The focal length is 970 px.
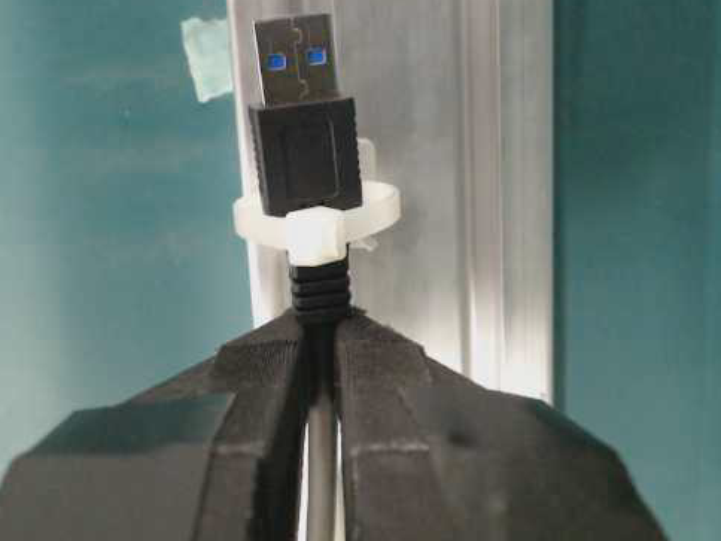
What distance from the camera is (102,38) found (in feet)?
0.656

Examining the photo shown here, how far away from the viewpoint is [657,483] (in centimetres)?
23.5

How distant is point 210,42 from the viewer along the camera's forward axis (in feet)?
0.666

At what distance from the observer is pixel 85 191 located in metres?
0.207

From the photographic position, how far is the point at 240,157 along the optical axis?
20.9cm

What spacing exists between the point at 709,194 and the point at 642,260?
0.068 feet

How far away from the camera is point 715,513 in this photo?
0.239m

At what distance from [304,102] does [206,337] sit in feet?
0.267

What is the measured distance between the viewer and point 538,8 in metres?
0.180

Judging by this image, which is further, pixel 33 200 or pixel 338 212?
pixel 33 200

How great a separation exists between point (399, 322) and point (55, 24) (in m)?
0.093

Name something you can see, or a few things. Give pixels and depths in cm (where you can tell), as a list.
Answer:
- silver rail (495,158): 18.6 cm
- white ring (318,219)
- USB cable (303,175)

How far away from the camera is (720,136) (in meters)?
0.217

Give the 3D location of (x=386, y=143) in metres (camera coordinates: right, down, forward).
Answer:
(0.005, -0.024, 0.184)

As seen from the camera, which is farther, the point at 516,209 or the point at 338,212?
the point at 516,209

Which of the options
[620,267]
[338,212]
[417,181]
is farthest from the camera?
[620,267]

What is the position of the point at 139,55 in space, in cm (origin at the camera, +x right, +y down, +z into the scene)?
(-4.6, -4.4, 20.2)

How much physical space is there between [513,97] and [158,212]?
0.080 metres
